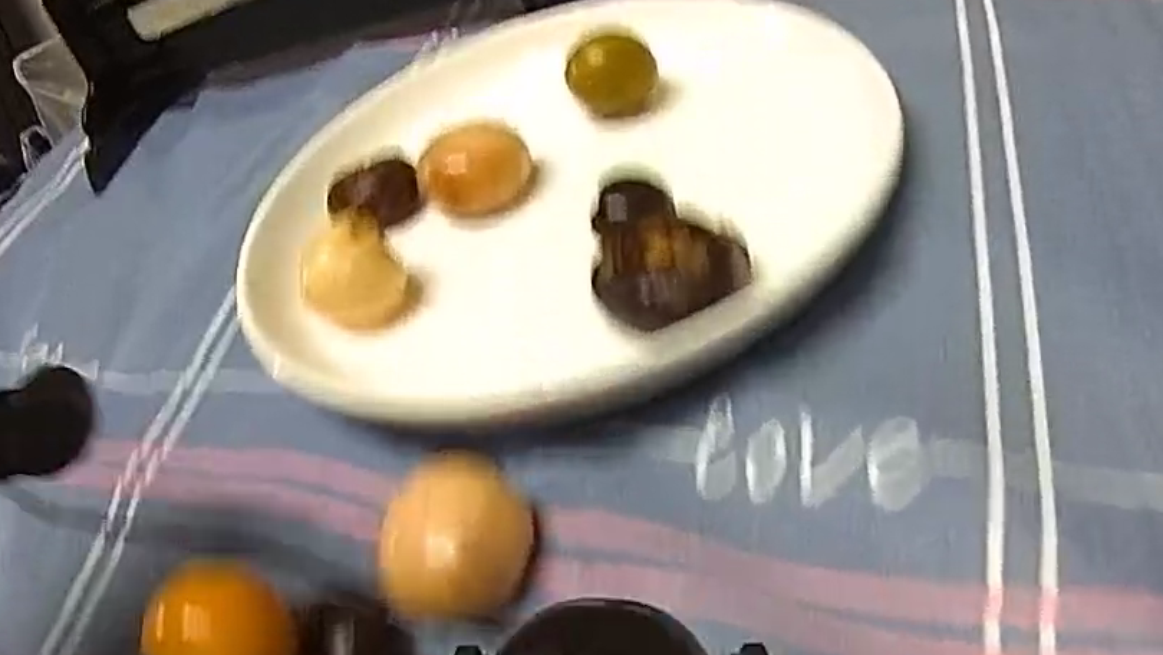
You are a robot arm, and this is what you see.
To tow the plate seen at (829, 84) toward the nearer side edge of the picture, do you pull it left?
no

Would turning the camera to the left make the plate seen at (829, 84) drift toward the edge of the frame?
yes

